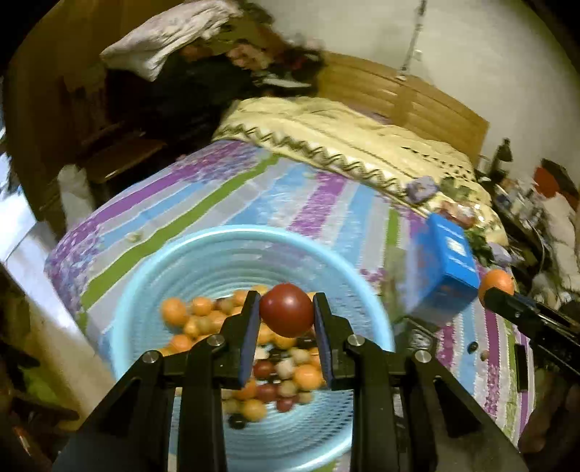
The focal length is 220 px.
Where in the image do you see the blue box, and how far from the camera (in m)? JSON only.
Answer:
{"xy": [450, 269], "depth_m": 0.240}

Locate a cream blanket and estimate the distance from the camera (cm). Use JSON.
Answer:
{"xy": [326, 134], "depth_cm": 86.7}

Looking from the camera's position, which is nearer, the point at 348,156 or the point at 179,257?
the point at 179,257

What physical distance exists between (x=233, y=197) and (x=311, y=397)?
0.481m

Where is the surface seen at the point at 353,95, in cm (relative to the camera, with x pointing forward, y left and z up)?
(140.0, -49.7, 112.8)

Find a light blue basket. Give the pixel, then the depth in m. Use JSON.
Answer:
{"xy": [203, 243], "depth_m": 0.323}

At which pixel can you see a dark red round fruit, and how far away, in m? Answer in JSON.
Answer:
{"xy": [286, 309], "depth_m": 0.104}

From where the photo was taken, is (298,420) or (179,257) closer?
(298,420)

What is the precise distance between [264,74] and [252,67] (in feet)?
0.539

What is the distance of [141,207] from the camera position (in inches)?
18.59

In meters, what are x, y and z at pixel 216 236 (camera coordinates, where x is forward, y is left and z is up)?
(0.332, 0.113, 0.008)

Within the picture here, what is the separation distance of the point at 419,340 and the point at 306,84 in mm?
1696

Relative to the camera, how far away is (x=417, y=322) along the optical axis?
0.985 ft

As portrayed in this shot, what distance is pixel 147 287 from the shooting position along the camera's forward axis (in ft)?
0.822

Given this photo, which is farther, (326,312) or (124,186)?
(124,186)

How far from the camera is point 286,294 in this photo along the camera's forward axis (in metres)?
0.109

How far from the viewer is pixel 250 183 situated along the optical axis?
24.42 inches

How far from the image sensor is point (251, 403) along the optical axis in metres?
0.229

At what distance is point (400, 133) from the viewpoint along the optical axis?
1124mm

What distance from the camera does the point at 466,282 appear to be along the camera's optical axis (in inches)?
8.99

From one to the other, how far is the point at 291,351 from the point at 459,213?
0.701 metres
